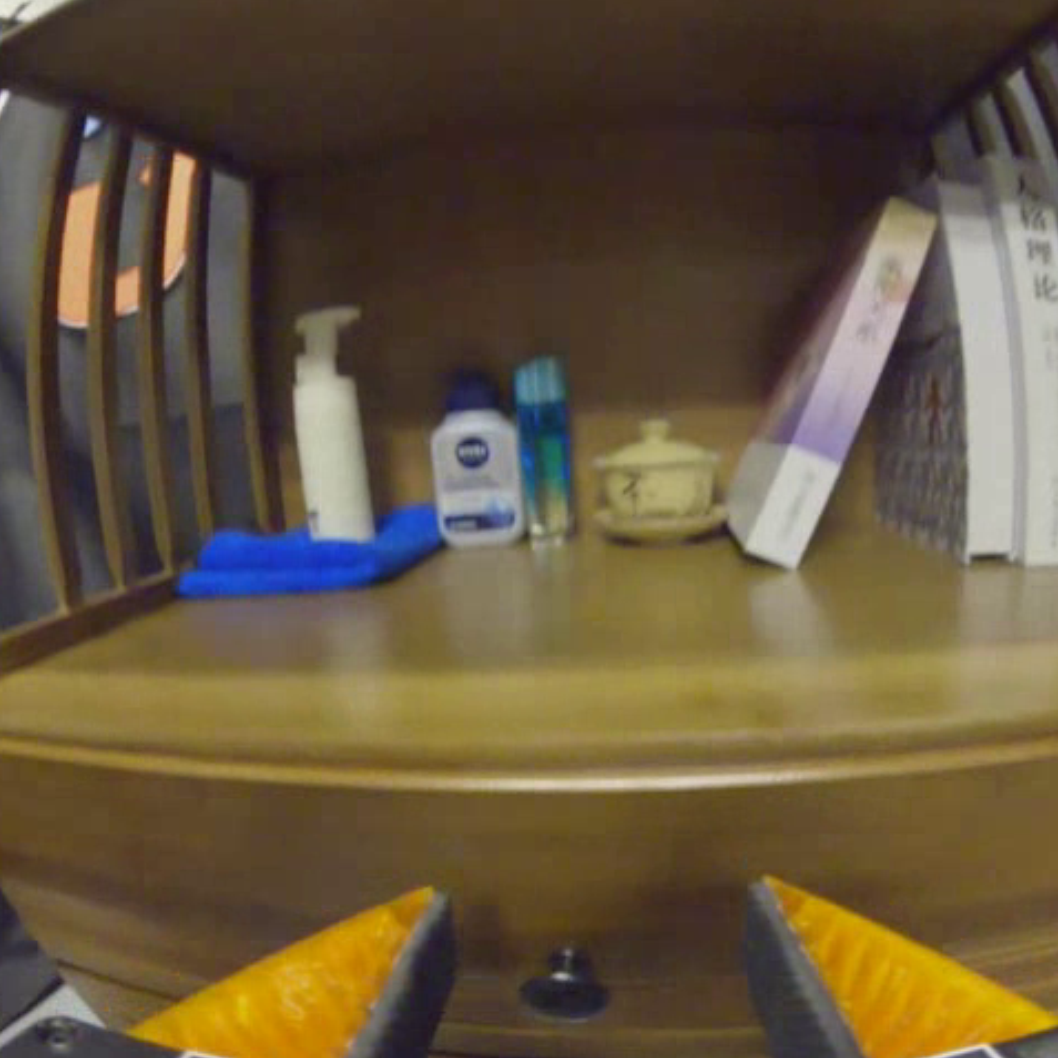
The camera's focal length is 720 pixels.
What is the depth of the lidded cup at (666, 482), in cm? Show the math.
Physical size ≈ 7.5 cm
Opposite edges: (597, 482), (717, 482)
Size in the image = 717 - 597 = 120 px
Distance from the camera = focal length · physical size / size in the image = 720 · 7.5 / 120 = 45.0 cm
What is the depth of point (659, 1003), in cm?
19.0
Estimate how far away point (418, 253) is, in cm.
46.4
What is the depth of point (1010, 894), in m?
0.173
